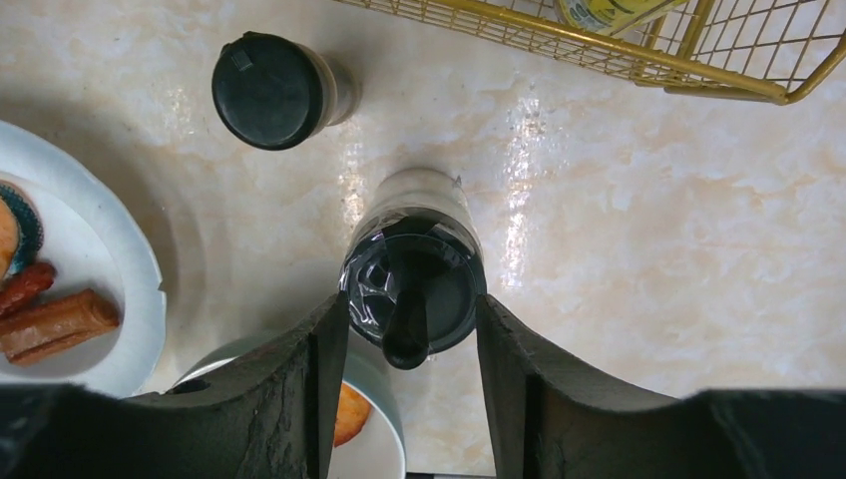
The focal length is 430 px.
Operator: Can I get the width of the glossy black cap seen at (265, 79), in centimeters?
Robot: 4.0 cm
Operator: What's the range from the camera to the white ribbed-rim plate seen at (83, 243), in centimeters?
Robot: 28.2 cm
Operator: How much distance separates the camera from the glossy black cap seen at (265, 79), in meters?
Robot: 0.155 m
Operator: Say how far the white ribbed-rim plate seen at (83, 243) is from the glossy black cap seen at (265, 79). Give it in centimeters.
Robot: 22.0 cm
